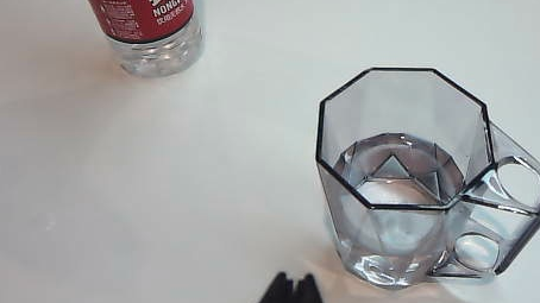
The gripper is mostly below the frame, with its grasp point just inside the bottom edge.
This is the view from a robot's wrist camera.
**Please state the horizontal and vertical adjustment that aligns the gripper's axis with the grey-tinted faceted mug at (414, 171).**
0.043 m to the right and 0.121 m down

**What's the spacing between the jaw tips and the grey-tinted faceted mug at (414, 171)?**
0.219 m

